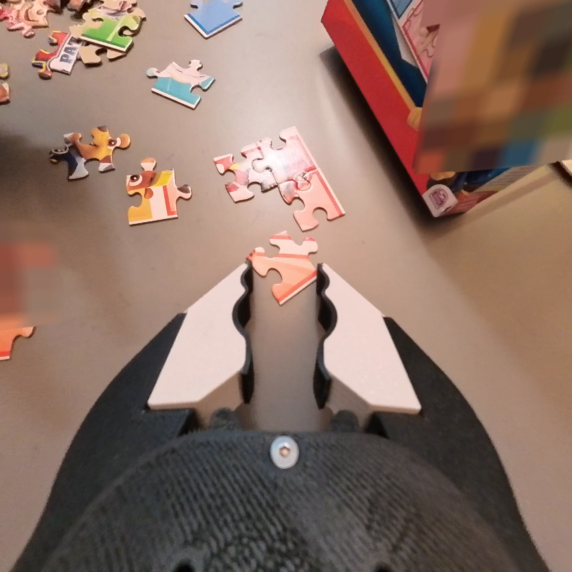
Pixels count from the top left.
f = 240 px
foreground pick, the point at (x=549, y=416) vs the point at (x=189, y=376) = the point at (x=189, y=376)
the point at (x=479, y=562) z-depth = 37 mm
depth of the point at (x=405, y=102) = 144 mm
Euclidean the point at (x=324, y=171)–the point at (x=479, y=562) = 184 mm
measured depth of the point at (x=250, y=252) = 159 mm
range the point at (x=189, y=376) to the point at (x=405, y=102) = 185 mm
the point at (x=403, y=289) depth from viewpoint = 153 mm
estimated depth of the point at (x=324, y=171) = 173 mm
